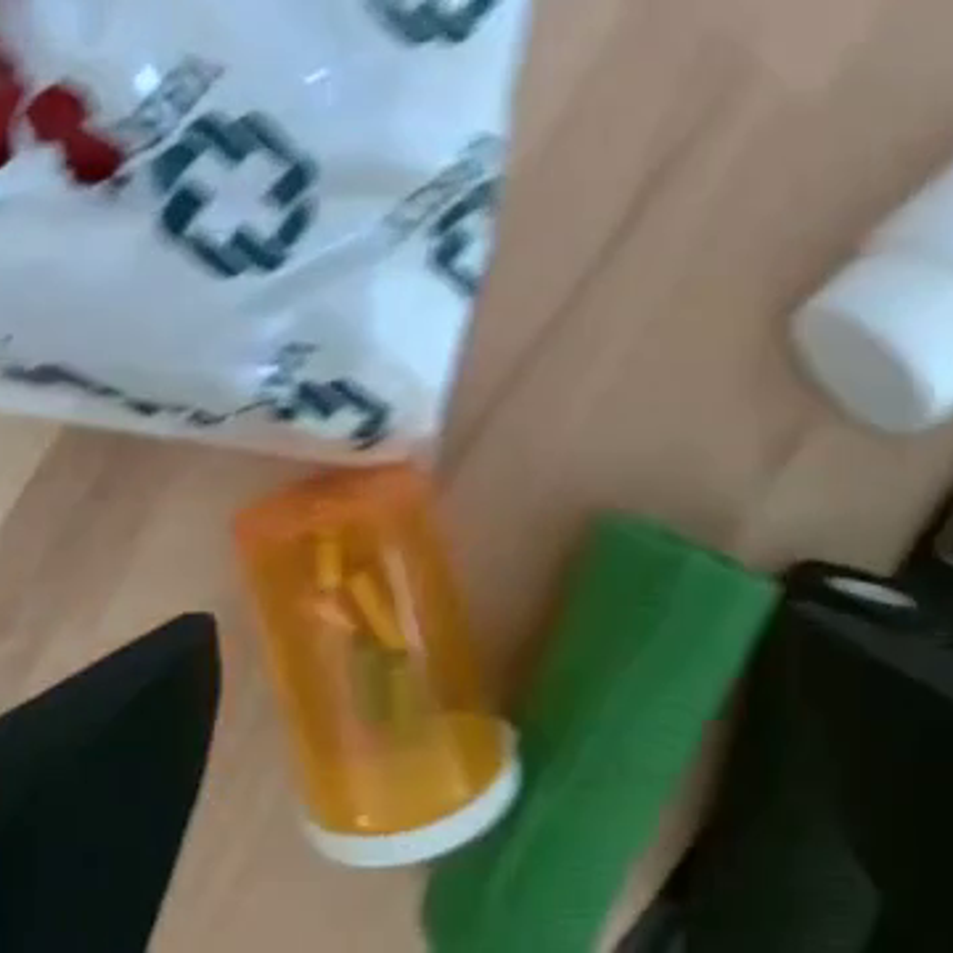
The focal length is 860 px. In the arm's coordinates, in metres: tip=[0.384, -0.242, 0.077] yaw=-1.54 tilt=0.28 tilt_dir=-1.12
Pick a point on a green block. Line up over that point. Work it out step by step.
Green block: pixel (602, 729)
Where the gripper would land: (391, 518)
Error right in the picture ≈ 0.042 m
Error up in the picture ≈ -0.045 m
Picture right, in the arm's axes = (cos(yaw), sin(yaw)) = (cos(-1.54), sin(-1.54)) = (0.031, -1.000)
Picture up, in the arm's axes = (-sin(yaw), cos(yaw)) = (1.000, 0.031)
Move = error right * picture right + error up * picture up = 0.042 * (0.031, -1.000) + (-0.045) * (1.000, 0.031) = (-0.044, -0.043) m
Goal = tip + move = (0.384, -0.242) + (-0.044, -0.043) = (0.340, -0.285) m
Length of the move = sqrt((-0.044)^2 + (-0.043)^2) = 0.062 m
Lined up before the move (within 0.02 m)? 0.062 >= 0.02, so no
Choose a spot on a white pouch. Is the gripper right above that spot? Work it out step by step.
White pouch: pixel (131, 215)
Where the gripper would land: (391, 518)
Error right in the picture ≈ -0.042 m
Error up in the picture ≈ 0.054 m
Picture right, in the arm's axes = (cos(yaw), sin(yaw)) = (cos(-1.54), sin(-1.54)) = (0.031, -1.000)
Picture up, in the arm's axes = (-sin(yaw), cos(yaw)) = (1.000, 0.031)
Move = error right * picture right + error up * picture up = -0.042 * (0.031, -1.000) + 0.054 * (1.000, 0.031) = (0.053, 0.044) m
Goal = tip + move = (0.384, -0.242) + (0.053, 0.044) = (0.437, -0.198) m
Length of the move = sqrt(0.053^2 + 0.044^2) = 0.069 m
Lined up (within 0.02 m)? 0.069 >= 0.02, so no
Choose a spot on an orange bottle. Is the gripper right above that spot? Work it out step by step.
Orange bottle: pixel (369, 671)
Where the gripper would land: (391, 518)
Error right in the picture ≈ -0.007 m
Error up in the picture ≈ -0.027 m
Picture right, in the arm's axes = (cos(yaw), sin(yaw)) = (cos(-1.54), sin(-1.54)) = (0.031, -1.000)
Picture up, in the arm's axes = (-sin(yaw), cos(yaw)) = (1.000, 0.031)
Move = error right * picture right + error up * picture up = -0.007 * (0.031, -1.000) + (-0.027) * (1.000, 0.031) = (-0.027, 0.006) m
Goal = tip + move = (0.384, -0.242) + (-0.027, 0.006) = (0.357, -0.236) m
Length of the move = sqrt((-0.027)^2 + 0.006^2) = 0.028 m
Lined up (within 0.02 m)? 0.028 >= 0.02, so no
